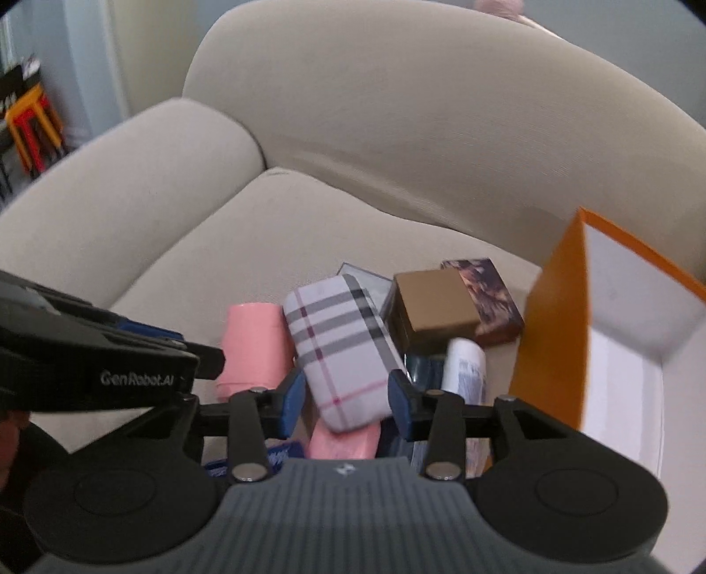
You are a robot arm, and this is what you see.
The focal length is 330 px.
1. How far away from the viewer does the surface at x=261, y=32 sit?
36.3 centimeters
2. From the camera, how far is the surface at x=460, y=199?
36.1 centimeters
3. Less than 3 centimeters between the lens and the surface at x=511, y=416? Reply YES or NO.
NO
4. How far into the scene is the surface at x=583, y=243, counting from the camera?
18.0 centimeters
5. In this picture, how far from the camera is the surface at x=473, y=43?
26.5 centimeters
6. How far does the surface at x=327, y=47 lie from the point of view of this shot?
33.8 centimeters
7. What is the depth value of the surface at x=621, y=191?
25.6 centimeters
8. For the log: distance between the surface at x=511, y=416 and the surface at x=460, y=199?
33.3 centimeters
